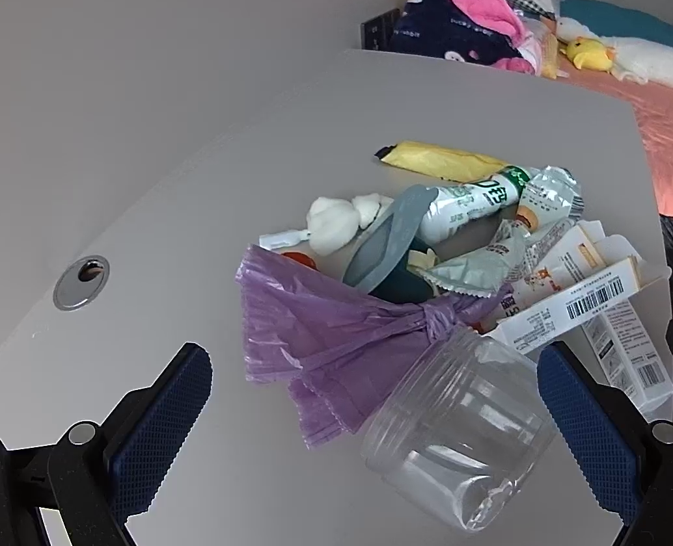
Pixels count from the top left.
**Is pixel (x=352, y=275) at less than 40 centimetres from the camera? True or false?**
True.

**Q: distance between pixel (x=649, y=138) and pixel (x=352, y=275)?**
117 centimetres

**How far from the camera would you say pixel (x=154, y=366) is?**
Roughly 25 centimetres from the viewpoint.

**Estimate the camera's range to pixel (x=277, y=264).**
It's 18 centimetres away.

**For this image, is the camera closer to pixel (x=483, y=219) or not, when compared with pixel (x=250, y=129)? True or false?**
True.

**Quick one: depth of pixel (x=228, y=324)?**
Its depth is about 27 centimetres.

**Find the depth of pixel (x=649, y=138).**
Somewhere near 88 centimetres.

